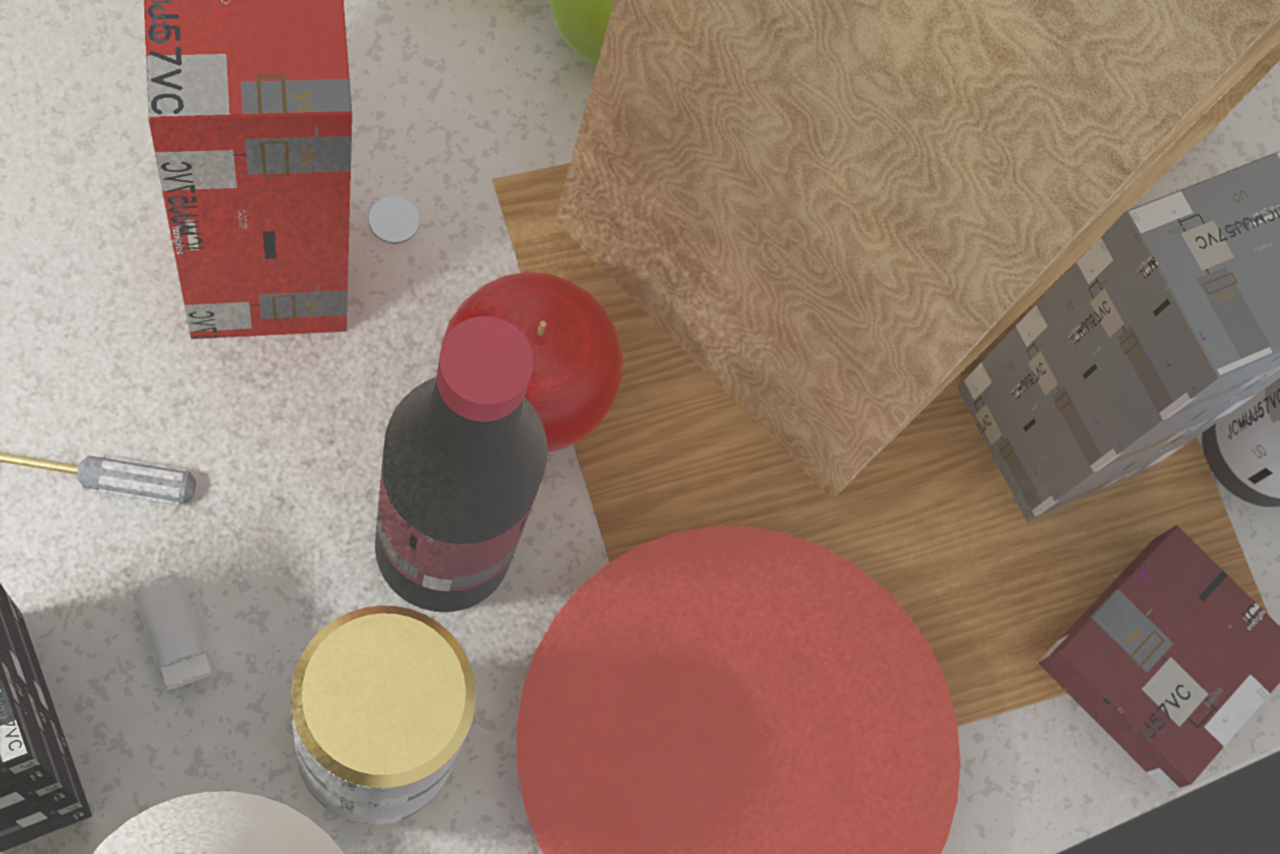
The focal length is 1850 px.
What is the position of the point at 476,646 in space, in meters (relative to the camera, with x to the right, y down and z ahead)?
(-0.070, 0.094, 0.793)

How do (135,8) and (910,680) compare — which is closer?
(910,680)

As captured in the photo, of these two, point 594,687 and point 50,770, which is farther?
point 594,687

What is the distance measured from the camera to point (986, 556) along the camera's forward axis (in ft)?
2.763

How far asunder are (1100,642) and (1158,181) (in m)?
0.250

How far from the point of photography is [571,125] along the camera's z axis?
0.880 m

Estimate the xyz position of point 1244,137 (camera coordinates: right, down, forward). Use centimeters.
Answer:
(30.8, -14.7, 93.9)

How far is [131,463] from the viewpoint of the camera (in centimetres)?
78.2

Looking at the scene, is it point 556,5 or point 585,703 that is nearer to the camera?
point 585,703

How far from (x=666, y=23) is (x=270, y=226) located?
0.571ft

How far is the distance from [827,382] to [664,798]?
18.9cm

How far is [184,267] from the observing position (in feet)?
2.431

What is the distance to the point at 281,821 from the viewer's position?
52.2cm

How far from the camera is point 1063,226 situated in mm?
568

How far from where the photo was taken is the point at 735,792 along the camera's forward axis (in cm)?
78.5

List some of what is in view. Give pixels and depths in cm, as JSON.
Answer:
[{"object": "coin", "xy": [394, 219], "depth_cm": 84.8}]

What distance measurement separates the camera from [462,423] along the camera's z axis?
60.7 cm

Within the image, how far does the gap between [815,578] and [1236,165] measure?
0.325 meters
